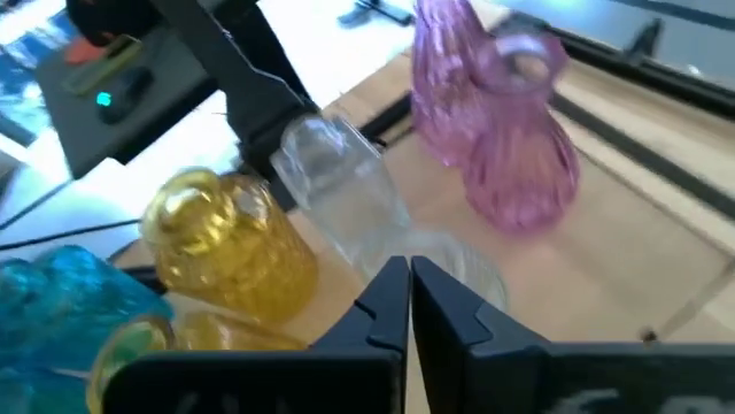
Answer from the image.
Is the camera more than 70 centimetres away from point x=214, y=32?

No.

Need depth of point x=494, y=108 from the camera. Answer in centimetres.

15.4 centimetres.

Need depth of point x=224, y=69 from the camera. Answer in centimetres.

36.4 centimetres.

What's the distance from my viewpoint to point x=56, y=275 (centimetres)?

20.7 centimetres.

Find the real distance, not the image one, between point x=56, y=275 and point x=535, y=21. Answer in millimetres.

586 millimetres.

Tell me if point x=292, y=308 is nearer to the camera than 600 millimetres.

Yes.

